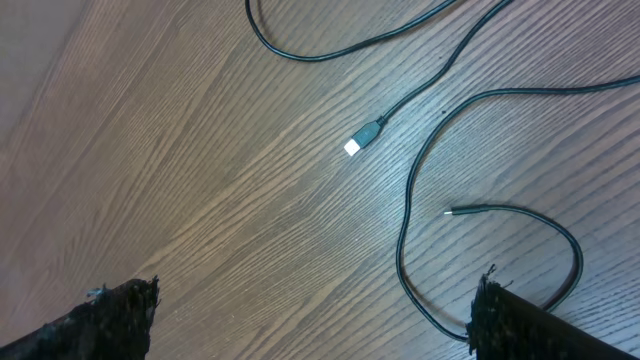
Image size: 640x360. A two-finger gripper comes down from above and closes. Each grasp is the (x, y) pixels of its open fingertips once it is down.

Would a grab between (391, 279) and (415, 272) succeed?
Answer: Yes

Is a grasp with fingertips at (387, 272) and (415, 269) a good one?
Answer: Yes

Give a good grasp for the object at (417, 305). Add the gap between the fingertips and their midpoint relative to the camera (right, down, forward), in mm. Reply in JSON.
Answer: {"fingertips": [[388, 277], [416, 272]], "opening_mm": 27, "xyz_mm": [82, 93, 312]}

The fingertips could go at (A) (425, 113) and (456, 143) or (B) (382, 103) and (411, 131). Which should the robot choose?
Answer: A

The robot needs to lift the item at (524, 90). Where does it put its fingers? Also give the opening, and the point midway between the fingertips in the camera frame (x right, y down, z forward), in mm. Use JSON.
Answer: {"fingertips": [[428, 119], [451, 140]], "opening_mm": 28, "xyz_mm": [110, -44, 289]}

